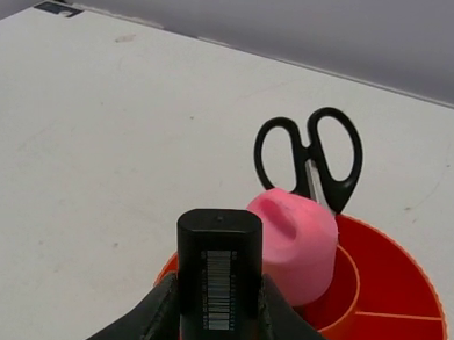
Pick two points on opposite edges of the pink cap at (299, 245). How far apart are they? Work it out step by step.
True size ≈ 4.8 cm
Opposite edges: (285, 191), (314, 301)
Apparent size = √((314 − 285)² + (301 − 191)²) = 114 px
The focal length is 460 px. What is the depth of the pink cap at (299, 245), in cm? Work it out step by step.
Distance from the camera = focal length × true size ÷ apparent size = 460 × 4.8 ÷ 114 = 19.4 cm
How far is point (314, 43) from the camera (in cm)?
60.9
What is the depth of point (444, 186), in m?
0.42
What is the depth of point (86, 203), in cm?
43.8
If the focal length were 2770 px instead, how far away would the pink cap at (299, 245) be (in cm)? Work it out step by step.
Distance from the camera = focal length × true size ÷ apparent size = 2770 × 4.8 ÷ 114 = 116.6 cm
